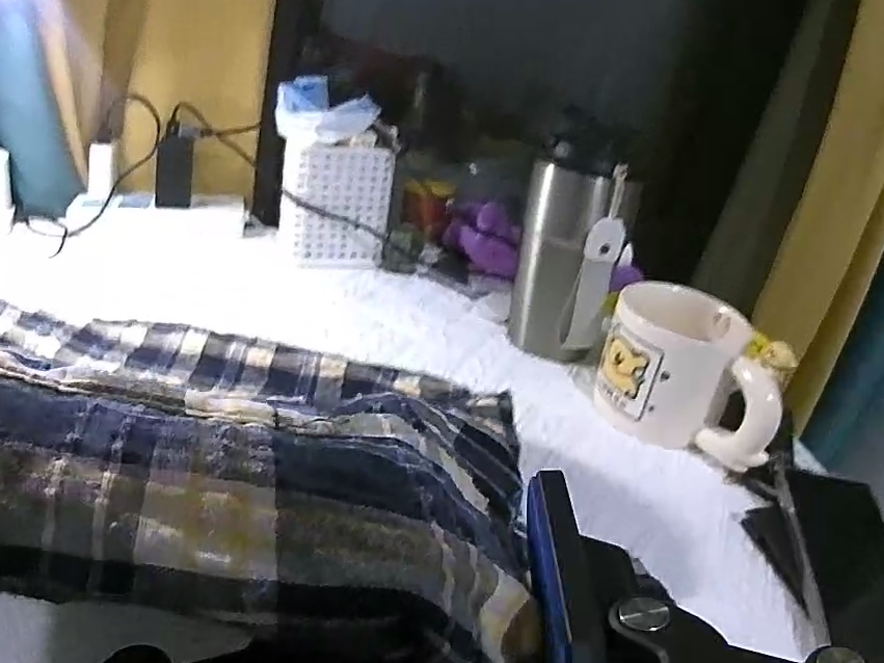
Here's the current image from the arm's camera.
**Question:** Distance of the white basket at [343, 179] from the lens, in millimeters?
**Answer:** 545 mm.

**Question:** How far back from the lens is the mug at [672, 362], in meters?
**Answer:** 0.392 m.

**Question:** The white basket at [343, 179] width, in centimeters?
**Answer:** 10.0 cm.

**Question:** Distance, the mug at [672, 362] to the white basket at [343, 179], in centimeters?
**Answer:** 32.6 cm.

